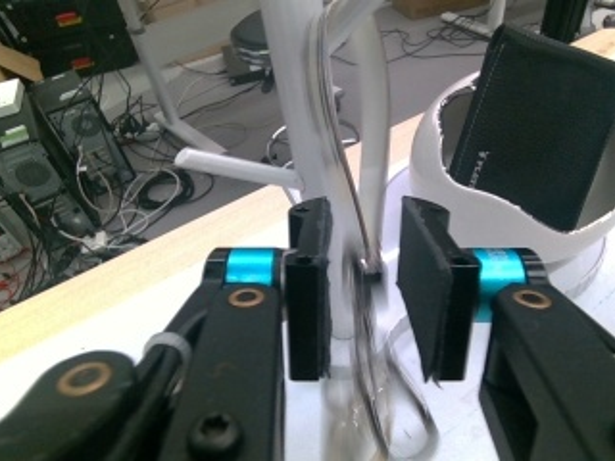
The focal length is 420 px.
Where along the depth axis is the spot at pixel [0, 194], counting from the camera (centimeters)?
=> The spot at pixel [0, 194] sits about 125.1 centimeters away.
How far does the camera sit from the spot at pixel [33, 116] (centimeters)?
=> It's 131.8 centimeters away.
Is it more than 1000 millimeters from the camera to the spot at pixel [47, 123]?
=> Yes.
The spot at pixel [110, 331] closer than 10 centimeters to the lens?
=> No.
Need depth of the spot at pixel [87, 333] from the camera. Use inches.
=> 12.2 inches.
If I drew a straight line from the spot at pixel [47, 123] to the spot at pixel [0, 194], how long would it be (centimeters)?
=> Best guess: 27.3 centimeters.
